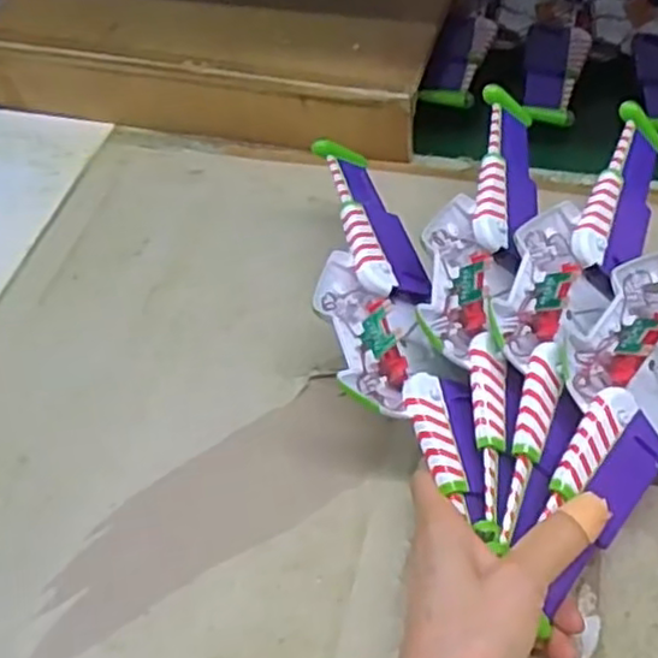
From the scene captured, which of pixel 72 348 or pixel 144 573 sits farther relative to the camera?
pixel 72 348

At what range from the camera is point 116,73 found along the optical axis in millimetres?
605

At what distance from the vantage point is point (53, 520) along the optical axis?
0.440 metres

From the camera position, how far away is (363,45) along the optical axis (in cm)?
59.3

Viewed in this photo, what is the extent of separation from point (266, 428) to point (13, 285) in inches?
8.56

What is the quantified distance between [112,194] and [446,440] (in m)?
0.343

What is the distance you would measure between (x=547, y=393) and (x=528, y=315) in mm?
49

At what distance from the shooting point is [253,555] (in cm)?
41.3

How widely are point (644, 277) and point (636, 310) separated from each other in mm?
19

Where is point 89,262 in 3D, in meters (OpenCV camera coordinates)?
(-0.161, -0.045, 0.560)

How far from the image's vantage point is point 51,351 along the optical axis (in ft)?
1.666

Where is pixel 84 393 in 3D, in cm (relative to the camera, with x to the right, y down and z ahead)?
(-14.3, 3.9, 48.7)

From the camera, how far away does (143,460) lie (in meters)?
0.459

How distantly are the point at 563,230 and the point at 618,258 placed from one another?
0.037 m

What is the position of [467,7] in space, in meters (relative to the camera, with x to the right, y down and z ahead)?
(0.123, -0.284, 0.692)

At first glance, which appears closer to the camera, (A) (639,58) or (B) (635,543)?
(B) (635,543)

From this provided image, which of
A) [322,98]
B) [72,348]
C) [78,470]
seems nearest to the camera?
[78,470]

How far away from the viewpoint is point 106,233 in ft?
1.890

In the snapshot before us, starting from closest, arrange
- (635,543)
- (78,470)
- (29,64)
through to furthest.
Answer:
(635,543) < (78,470) < (29,64)

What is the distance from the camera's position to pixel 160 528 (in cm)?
43.0

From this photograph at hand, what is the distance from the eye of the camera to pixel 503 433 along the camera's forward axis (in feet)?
1.271

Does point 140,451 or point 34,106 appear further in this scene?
point 34,106

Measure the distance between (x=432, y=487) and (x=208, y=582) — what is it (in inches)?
4.96
